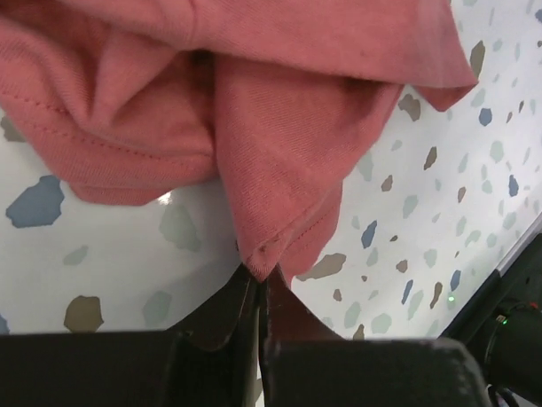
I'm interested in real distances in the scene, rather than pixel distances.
The spot at (316, 57) lies at a distance from the spot at (182, 273) of about 0.09 m.
In camera coordinates, the spot at (103, 286) has a depth of 0.12 m.
The spot at (216, 306) has a depth from the camera of 0.09 m.
Measured from the camera, the spot at (324, 255) is 0.17 m away.
From the camera's viewpoint, the farther of the spot at (182, 273) and the spot at (316, 57) is the spot at (182, 273).
The depth of the spot at (401, 241) is 0.20 m.
The 3D distance between the spot at (324, 255) and the spot at (216, 306) comes to 0.09 m.
The vector from the spot at (401, 241) to the spot at (19, 256) has a length of 0.18 m.
